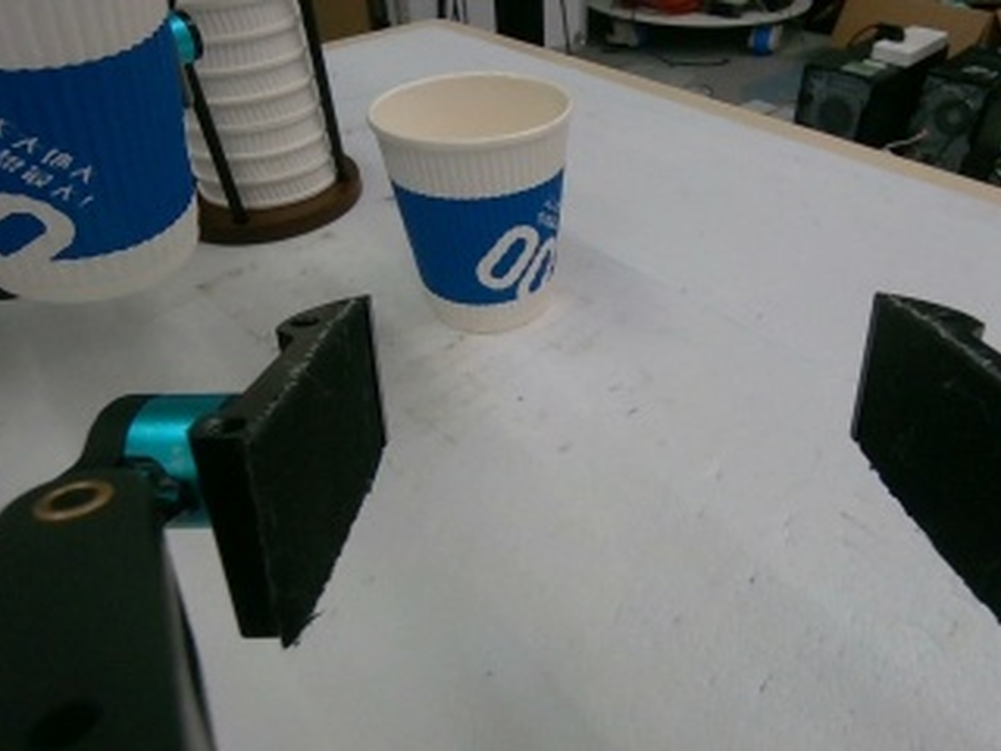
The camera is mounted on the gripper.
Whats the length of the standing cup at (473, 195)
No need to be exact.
109 mm.
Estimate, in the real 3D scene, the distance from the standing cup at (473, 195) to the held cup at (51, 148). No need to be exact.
132 mm.
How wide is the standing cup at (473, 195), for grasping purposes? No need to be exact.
66 mm.
